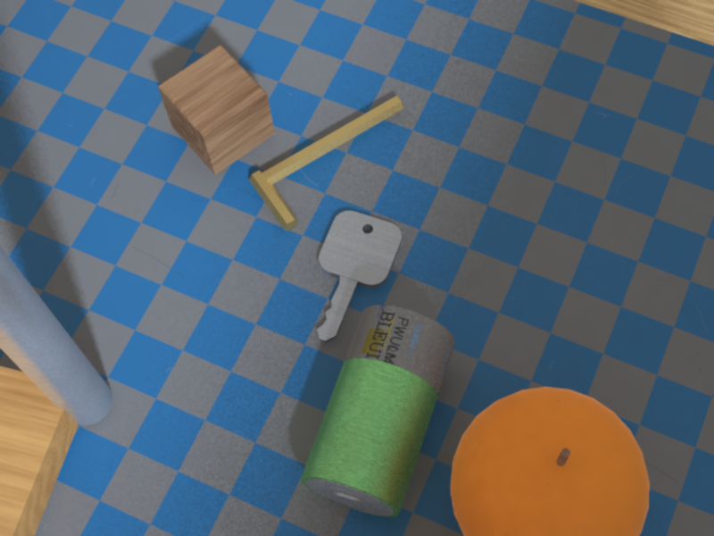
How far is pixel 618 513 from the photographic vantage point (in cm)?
29.8

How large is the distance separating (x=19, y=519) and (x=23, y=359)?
6.1 centimetres

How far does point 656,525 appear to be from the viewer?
13.52 inches

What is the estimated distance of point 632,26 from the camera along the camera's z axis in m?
0.428

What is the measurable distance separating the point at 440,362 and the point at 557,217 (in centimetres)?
8.4

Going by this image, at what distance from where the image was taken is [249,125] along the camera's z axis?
1.296 feet

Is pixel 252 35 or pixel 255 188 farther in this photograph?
pixel 252 35

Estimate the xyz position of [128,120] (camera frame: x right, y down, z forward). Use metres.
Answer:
(-0.090, -0.058, 0.418)

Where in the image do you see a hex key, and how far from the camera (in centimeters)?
[311, 154], 40.2 centimeters

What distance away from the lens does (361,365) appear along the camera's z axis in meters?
0.338

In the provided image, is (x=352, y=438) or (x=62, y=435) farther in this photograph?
(x=62, y=435)

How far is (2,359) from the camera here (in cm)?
37.6

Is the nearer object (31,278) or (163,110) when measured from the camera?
(31,278)

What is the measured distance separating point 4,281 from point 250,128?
0.149 metres

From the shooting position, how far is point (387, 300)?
0.381m

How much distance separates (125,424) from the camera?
0.364 metres

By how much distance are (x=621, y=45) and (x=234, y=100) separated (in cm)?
15.9

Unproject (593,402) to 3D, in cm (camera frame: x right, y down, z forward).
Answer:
(7.1, 4.0, 31.5)
